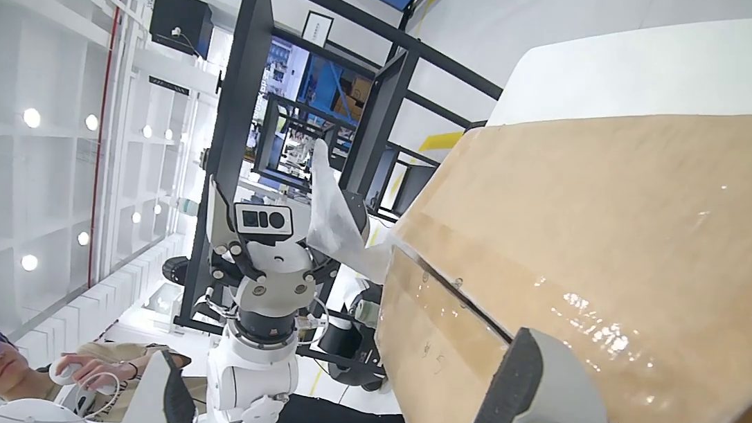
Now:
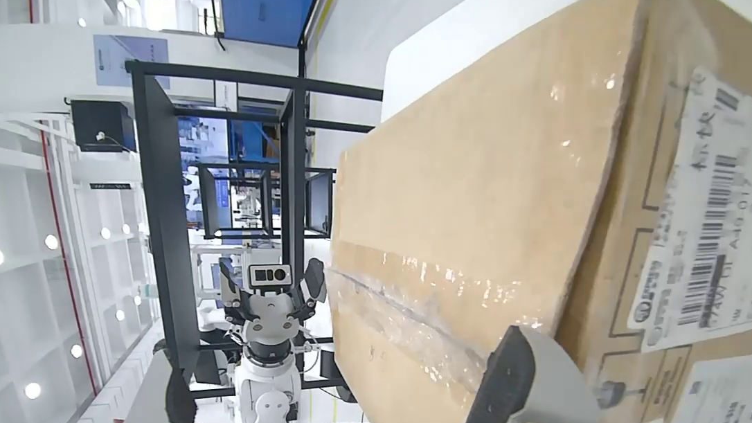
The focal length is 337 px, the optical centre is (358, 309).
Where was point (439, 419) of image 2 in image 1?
out of view
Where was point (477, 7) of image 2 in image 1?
[657, 40]
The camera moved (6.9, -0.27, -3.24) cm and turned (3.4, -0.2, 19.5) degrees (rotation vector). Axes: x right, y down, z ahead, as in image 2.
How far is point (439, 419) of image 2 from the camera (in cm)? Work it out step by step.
In image 1: out of view, so can't triangulate
Depth by eye: about 17.6 cm
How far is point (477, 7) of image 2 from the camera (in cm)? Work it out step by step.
In image 1: (657, 40)
Lens distortion: too large to triangulate
Depth by eye: about 37.2 cm
